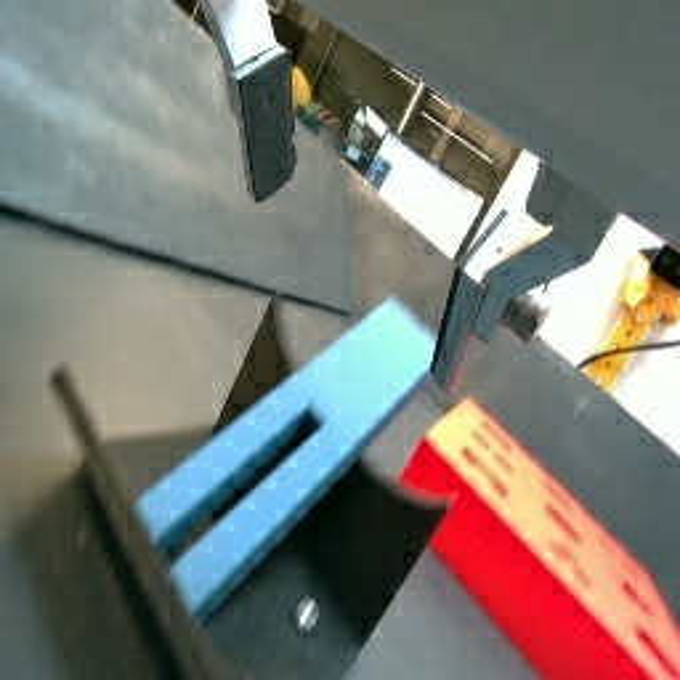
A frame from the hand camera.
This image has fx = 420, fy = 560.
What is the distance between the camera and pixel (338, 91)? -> 351.4 centimeters
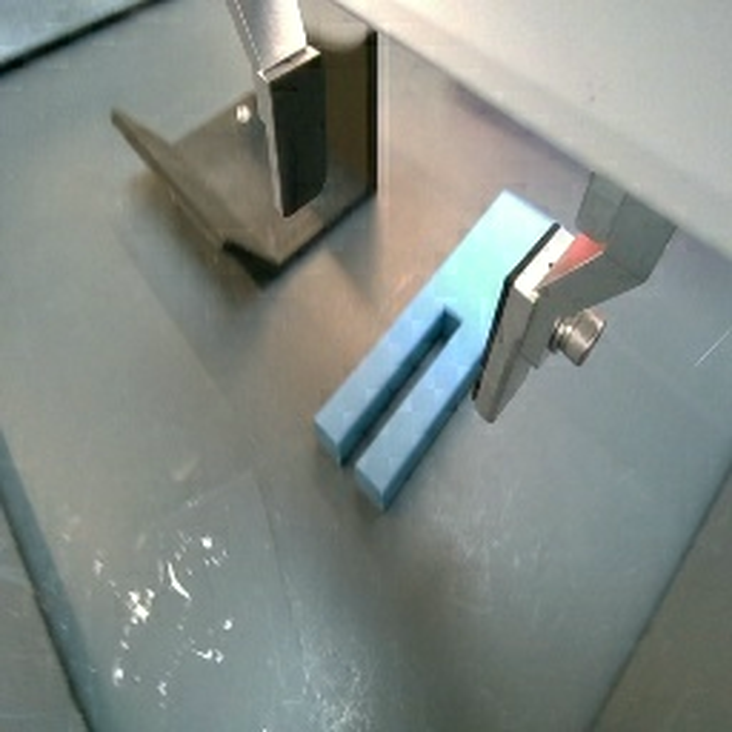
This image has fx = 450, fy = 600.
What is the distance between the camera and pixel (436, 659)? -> 16.3 centimeters
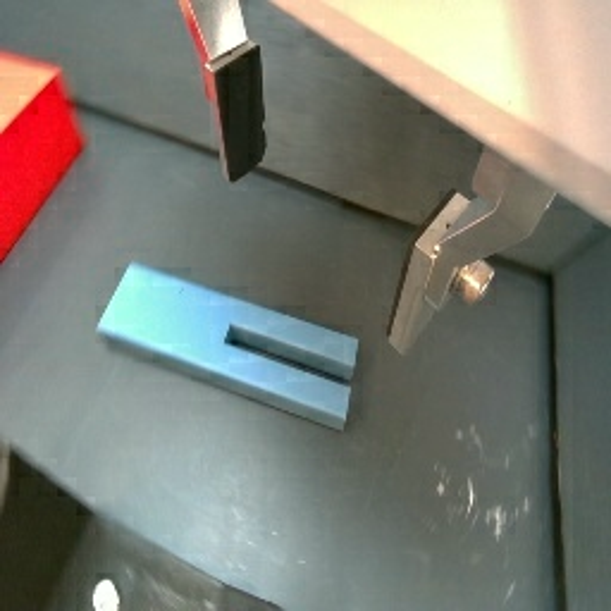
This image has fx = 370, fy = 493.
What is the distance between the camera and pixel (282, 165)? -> 29.0 centimeters
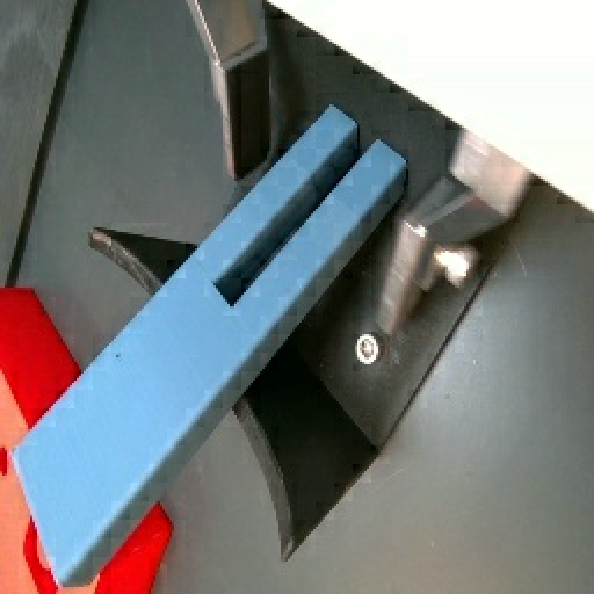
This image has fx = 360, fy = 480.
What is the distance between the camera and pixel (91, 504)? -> 10.6 centimeters
